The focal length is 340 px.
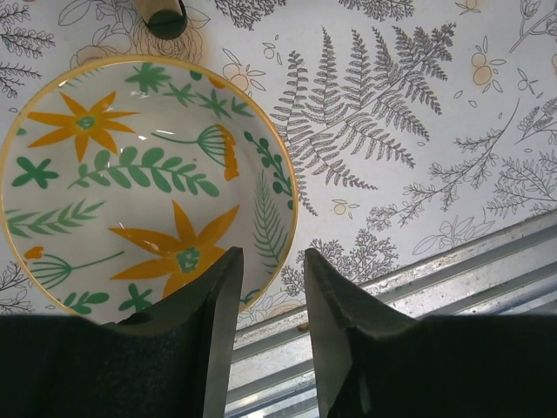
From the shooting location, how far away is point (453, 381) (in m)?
0.032

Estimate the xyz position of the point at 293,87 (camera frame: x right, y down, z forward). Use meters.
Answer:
(0.008, -0.076, 0.202)

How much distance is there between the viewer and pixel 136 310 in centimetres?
16.1

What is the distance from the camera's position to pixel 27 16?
0.177 meters

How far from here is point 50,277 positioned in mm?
147

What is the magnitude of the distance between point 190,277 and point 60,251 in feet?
0.202

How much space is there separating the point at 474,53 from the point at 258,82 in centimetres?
13.9

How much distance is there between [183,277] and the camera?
7.12 inches

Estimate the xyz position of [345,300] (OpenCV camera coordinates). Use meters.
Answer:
(0.017, 0.023, 0.089)

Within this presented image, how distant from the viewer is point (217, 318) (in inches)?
3.47

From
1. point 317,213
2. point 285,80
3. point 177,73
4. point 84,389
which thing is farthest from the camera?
point 317,213

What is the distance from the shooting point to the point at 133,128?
167 millimetres

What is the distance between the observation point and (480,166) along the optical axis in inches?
8.99

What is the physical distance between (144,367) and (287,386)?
0.222m

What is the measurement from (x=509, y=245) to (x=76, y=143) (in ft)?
0.923

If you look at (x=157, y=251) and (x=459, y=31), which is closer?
(x=157, y=251)

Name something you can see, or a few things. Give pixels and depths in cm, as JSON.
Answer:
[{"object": "table", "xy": [452, 131], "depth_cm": 22.0}, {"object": "flowered bowl", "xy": [130, 183], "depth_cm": 18.0}, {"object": "metal rail", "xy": [452, 271], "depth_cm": 24.3}]

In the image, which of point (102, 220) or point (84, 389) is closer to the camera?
point (84, 389)
